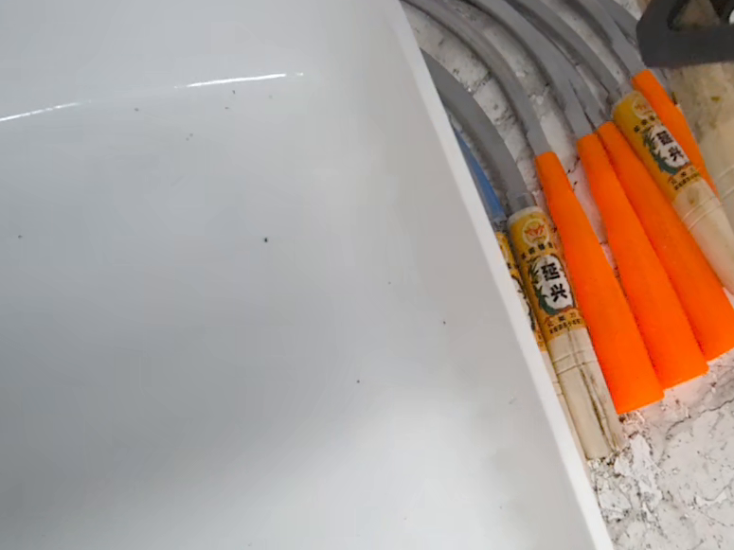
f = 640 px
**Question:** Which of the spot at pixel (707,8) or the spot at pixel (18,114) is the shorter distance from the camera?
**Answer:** The spot at pixel (707,8).

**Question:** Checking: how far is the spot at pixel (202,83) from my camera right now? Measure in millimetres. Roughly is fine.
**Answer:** Approx. 358 mm.

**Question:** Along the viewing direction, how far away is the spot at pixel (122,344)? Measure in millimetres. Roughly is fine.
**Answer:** Approx. 307 mm.

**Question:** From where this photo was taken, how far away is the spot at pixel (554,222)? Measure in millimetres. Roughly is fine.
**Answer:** Approx. 348 mm.

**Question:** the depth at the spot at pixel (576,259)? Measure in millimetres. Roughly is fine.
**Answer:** Approx. 335 mm.

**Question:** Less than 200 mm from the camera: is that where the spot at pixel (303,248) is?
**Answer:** No.

